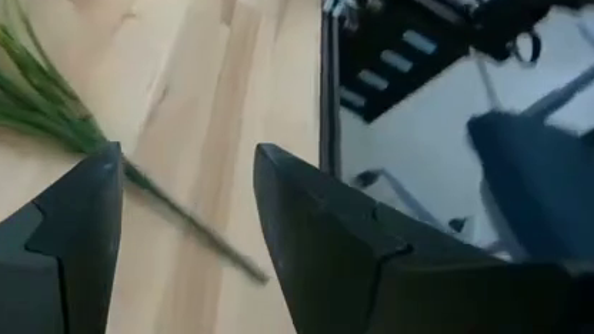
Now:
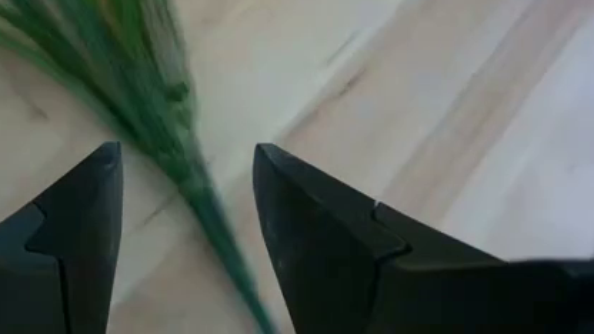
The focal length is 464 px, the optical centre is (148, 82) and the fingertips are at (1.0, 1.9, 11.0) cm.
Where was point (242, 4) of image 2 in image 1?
[95, 73]
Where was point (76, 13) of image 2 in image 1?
[22, 99]
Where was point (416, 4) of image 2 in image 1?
[176, 52]
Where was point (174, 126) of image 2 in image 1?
[90, 132]
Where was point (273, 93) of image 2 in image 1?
[129, 108]
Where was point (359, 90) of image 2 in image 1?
[169, 96]
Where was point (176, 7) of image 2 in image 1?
[66, 83]
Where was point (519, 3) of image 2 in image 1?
[223, 37]
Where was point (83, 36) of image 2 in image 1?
[30, 109]
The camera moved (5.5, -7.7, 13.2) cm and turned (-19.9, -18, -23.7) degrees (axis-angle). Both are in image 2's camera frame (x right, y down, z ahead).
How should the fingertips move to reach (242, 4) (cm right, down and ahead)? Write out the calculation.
In image 1: (95, 73)
Lens distortion: small
Without the rotation = (95, 73) rotated by (19.9, 18, 23.7) degrees = (286, -85)
Disparity in y = -85 - 4 = -89 px
Pixels from centre = -85 - 82 = -167 px
Depth = (focal length * move down - pixels from centre * move ahead) / disparity = (464 * (-7.7) - (-167) * 13.2) / (-89) = (-3572.8 - (-2204.4)) / (-89) = -1368.4 / (-89) = 15.4 cm
Right of the camera = (x - centre x) * depth / focal length = (242 - 148) * 15.4 / 464 = 3.1 cm
Down from the camera = (y - centre y) * depth / focal length = (4 - 82) * 15.4 / 464 = -2.6 cm
From the fingertips = (right, down, depth) - fingertips = (3.1, -2.6, 15.4) - (1.0, 1.9, 11.0) = (2.1, -4.5, 4.4) cm
Would the fingertips close on that exact spot? no
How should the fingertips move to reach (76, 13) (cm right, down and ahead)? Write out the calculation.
In image 1: (22, 99)
Lens distortion: small
Without the rotation = (22, 99) rotated by (19.9, 18, 23.7) degrees = (203, -86)
Disparity in x = 203 - 76 = 127 px
Pixels from centre = 203 - 148 = 55 px
Depth = (focal length * move right - pixels from centre * move ahead) / disparity = (464 * 5.5 - 55 * 13.2) / 127 = (2552 - 726) / 127 = 1826 / 127 = 14.4 cm
Right of the camera = (x - centre x) * depth / focal length = (76 - 148) * 14.4 / 464 = -2.2 cm
Down from the camera = (y - centre y) * depth / focal length = (13 - 82) * 14.4 / 464 = -2.1 cm
From the fingertips = (right, down, depth) - fingertips = (-2.2, -2.1, 14.4) - (1.0, 1.9, 11.0) = (-3.2, -4.0, 3.4) cm
Would the fingertips close on that exact spot? no
